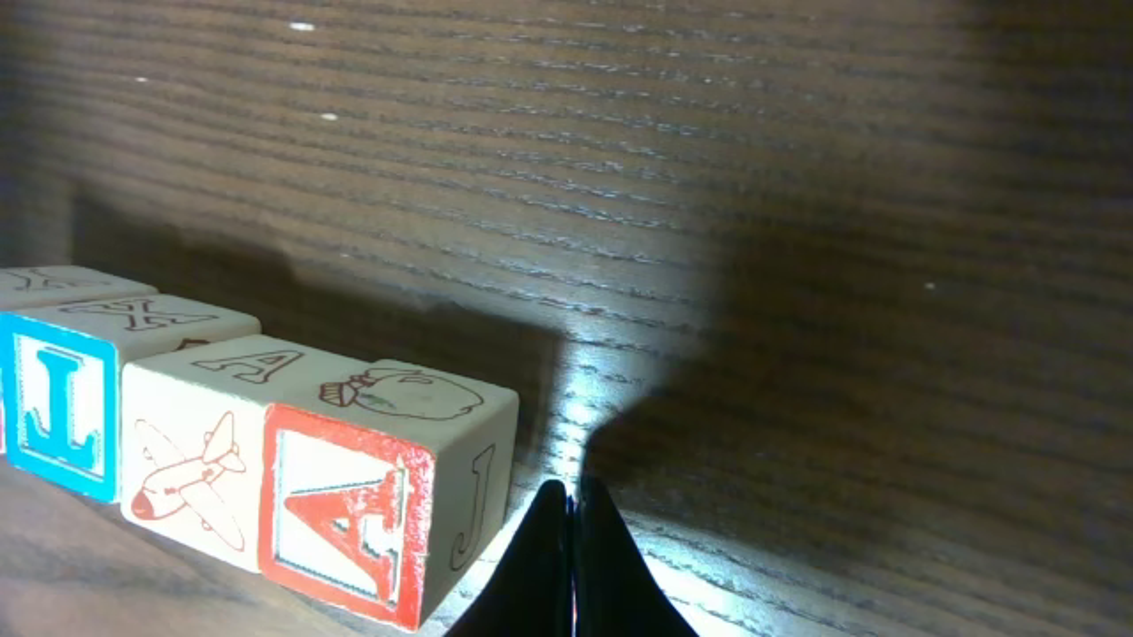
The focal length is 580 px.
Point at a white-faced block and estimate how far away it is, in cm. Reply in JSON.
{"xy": [202, 390], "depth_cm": 8.8}
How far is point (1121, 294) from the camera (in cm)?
7.5
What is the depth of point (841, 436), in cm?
8.8
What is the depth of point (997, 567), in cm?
8.4
